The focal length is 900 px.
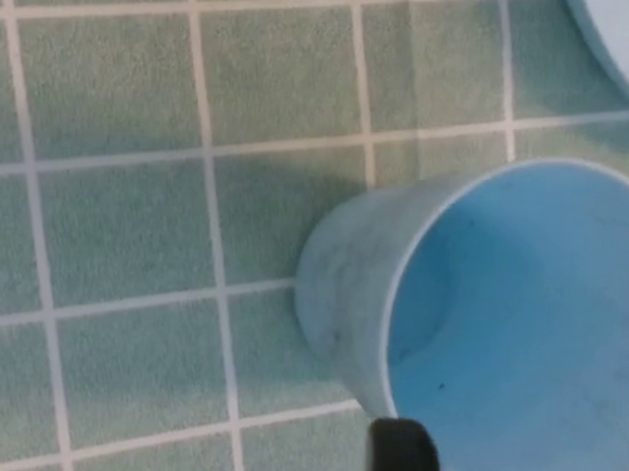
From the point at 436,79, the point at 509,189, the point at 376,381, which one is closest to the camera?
the point at 376,381

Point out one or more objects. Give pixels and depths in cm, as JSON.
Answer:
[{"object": "cup", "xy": [528, 342], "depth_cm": 24.5}]

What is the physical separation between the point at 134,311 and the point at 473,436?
0.096 m

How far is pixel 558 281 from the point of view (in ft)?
0.778

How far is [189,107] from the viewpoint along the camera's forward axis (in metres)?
0.248

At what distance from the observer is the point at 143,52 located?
0.244 m

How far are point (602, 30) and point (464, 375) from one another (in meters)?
0.109

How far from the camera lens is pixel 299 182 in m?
0.260

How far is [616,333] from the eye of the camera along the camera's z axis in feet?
0.730

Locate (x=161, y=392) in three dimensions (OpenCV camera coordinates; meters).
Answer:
(-0.043, 0.044, 0.250)

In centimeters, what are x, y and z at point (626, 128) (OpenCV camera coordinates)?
(9.9, -3.4, 29.5)

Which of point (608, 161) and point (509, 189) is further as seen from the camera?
point (608, 161)

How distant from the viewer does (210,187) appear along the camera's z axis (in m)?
0.251

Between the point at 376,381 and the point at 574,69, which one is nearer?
the point at 376,381

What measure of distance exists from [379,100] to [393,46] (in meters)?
0.016

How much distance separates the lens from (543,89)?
0.934 feet

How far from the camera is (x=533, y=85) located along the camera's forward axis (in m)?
0.284
